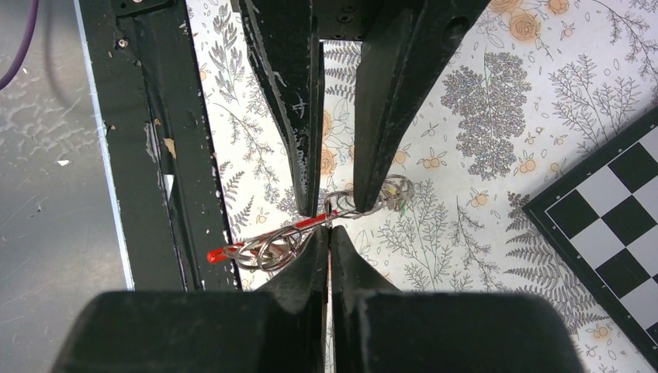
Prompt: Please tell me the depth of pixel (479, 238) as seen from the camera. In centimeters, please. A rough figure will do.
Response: 35cm

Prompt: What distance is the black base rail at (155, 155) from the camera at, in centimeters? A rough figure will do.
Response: 38cm

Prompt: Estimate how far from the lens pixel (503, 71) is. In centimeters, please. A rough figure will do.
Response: 34cm

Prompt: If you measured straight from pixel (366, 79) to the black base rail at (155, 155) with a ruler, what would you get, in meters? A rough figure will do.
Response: 0.32m

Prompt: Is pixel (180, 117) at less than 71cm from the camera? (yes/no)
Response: yes

